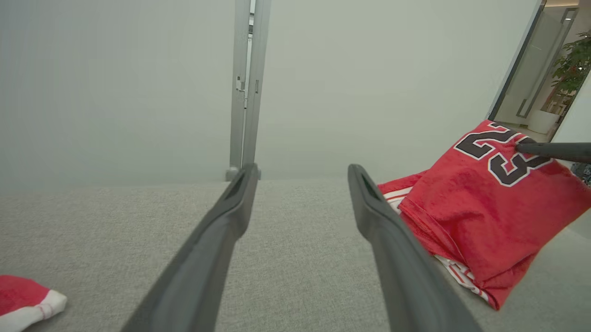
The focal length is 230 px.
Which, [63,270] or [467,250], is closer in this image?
[63,270]

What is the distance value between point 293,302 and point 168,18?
23.65 inches

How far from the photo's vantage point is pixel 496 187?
275mm

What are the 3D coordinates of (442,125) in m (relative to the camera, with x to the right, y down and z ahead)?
(0.588, -0.131, 0.892)

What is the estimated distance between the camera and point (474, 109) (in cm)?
91.0

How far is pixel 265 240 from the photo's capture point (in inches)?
10.68

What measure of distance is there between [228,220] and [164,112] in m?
0.60

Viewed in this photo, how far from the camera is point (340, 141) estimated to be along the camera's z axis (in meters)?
0.78

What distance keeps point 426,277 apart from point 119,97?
67.7 centimetres

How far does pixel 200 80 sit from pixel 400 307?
624mm

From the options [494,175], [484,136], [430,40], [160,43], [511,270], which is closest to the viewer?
[511,270]

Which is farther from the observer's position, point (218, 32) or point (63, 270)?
point (218, 32)

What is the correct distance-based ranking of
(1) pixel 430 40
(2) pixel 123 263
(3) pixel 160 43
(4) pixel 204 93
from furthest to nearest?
(1) pixel 430 40 > (4) pixel 204 93 > (3) pixel 160 43 > (2) pixel 123 263

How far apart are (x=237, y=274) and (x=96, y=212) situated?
203mm

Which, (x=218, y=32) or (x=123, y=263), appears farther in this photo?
(x=218, y=32)

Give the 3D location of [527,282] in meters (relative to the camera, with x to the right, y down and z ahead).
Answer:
(0.301, 0.161, 0.274)

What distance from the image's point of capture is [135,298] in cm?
18.8

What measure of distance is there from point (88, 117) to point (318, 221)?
23.42 inches

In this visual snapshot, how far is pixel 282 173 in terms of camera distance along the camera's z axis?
763 millimetres

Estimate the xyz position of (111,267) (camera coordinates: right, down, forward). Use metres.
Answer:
(-0.176, 0.104, 0.209)

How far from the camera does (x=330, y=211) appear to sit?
347 mm

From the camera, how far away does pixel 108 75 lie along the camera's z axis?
0.50 metres

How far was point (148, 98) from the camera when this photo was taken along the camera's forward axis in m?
0.55
